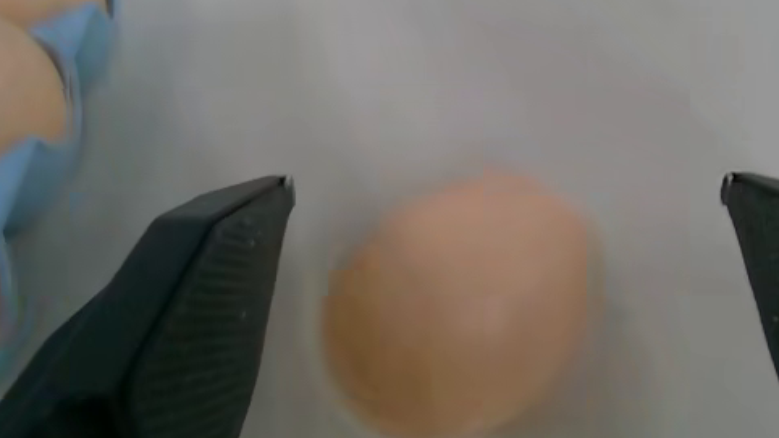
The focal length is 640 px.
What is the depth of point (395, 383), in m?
0.094
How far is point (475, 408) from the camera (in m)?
0.095
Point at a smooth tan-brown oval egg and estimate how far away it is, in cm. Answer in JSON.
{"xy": [456, 315], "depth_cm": 9.5}
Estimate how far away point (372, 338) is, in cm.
9.5
